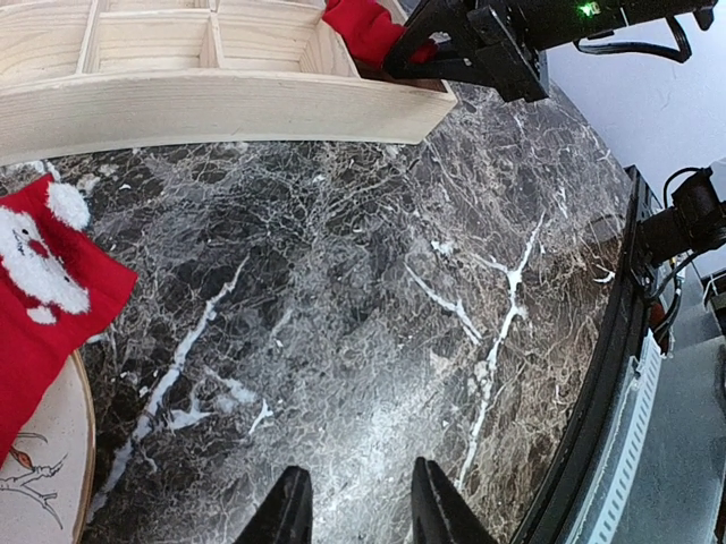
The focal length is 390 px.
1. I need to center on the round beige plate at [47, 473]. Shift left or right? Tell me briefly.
For the round beige plate, it's left.
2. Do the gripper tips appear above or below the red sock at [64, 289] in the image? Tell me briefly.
The gripper tips appear below the red sock at [64, 289] in the image.
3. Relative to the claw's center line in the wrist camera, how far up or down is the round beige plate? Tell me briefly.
About 3.3 centimeters down.
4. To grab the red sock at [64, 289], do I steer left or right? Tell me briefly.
For the red sock at [64, 289], it's left.
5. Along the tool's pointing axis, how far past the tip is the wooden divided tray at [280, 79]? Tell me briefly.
14.3 centimeters along the approach axis.
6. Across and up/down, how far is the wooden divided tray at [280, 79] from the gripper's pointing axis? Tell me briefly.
You'd move 3.9 centimeters left and 10.2 centimeters up.
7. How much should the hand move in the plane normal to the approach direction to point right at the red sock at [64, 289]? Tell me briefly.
Move the gripper 11.9 centimeters left and 2.7 centimeters up.
